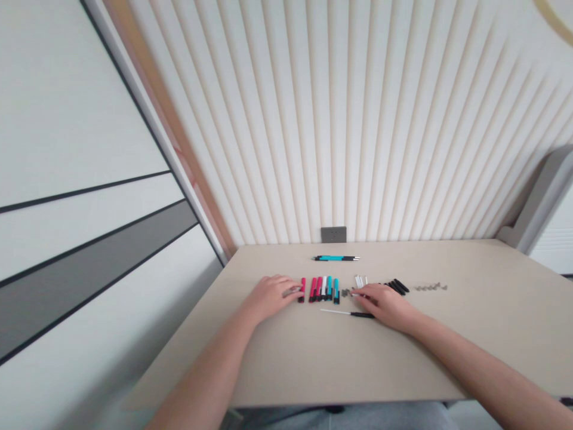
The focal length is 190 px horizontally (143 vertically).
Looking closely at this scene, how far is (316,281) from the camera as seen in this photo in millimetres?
493

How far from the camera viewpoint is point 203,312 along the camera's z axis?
48.8 centimetres

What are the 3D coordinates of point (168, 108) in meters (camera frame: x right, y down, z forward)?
(-0.252, -0.310, 0.472)

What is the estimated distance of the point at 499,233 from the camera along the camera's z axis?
0.546 metres

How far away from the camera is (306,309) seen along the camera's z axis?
1.379 ft

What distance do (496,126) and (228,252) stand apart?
0.952 metres

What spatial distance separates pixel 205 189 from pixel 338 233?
0.450 m

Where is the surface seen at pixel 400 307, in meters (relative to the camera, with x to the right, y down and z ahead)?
(0.212, 0.231, 0.324)

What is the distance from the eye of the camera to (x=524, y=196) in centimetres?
46.2

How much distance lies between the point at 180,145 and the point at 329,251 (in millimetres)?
563

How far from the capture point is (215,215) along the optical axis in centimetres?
66.9

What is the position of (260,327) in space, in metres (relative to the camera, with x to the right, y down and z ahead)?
(-0.048, 0.290, 0.394)

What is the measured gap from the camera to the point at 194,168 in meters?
0.565

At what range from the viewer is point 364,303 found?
1.220ft

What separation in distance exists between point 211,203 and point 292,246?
324 millimetres

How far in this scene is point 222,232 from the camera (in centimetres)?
70.8
